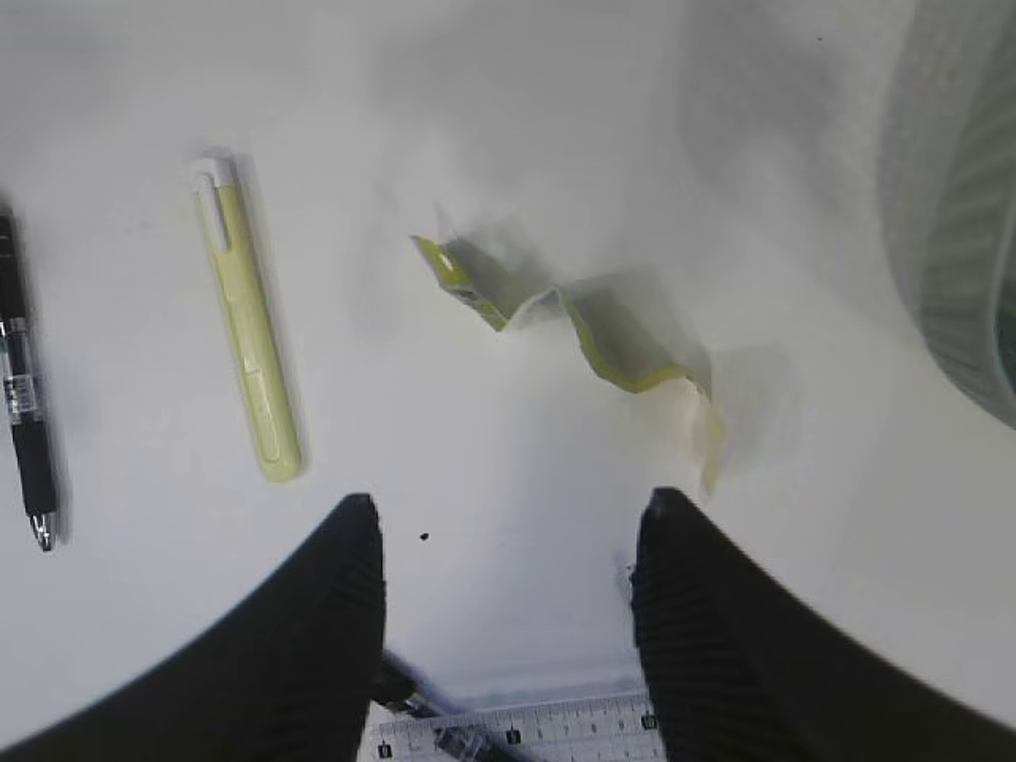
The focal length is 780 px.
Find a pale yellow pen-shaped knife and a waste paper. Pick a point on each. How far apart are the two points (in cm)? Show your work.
Pale yellow pen-shaped knife: at (246, 335), depth ≈ 30.8 cm
Waste paper: at (572, 318), depth ≈ 28.1 cm
Difference in the image plane ≈ 12.7 cm
Depth difference = 30.8 - 28.1 = 2.7 cm
Straight-line distance = √(difference in the image plane² + depth difference²) = √(12.7² + 2.7²) = 13.0 cm
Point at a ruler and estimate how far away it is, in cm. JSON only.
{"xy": [524, 729], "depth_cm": 28.8}
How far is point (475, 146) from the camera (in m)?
0.29
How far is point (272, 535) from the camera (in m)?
0.32
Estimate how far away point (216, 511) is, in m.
0.32
